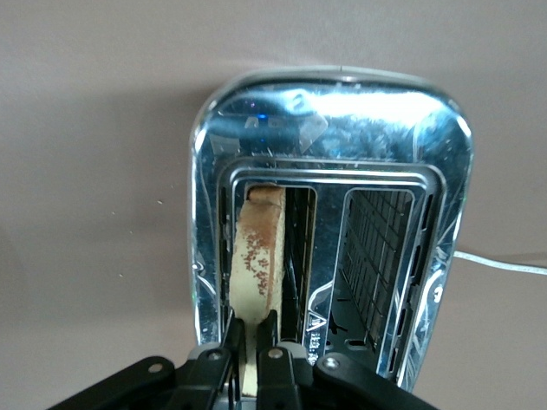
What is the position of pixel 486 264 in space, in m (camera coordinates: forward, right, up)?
(0.404, 0.260, -0.073)

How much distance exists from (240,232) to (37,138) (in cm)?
30.0

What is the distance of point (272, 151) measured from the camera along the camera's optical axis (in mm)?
163

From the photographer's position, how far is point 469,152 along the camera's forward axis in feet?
0.544

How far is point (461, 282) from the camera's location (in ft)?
1.354

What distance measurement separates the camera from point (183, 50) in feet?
1.026

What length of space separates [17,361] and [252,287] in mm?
474

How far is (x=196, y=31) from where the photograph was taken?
307 millimetres

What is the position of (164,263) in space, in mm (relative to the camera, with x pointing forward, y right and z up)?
(394, -128, -69)

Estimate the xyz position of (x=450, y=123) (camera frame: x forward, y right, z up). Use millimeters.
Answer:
(161, 85, 39)

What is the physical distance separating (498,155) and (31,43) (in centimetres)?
47.6

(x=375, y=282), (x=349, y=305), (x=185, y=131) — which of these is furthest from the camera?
(x=185, y=131)

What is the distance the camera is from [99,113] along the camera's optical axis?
332 millimetres

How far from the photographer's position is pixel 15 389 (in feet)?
1.509

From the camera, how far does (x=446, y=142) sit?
163 mm

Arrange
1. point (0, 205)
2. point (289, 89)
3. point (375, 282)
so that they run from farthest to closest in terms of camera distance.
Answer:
point (0, 205) → point (375, 282) → point (289, 89)

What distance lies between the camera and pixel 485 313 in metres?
0.431

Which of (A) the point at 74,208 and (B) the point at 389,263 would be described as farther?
(A) the point at 74,208

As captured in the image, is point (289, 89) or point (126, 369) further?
point (289, 89)

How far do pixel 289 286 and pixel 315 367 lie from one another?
0.114 m

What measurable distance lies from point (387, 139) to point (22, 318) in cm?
48.3

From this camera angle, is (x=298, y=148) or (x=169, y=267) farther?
(x=169, y=267)

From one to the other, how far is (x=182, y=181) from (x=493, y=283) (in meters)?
0.397
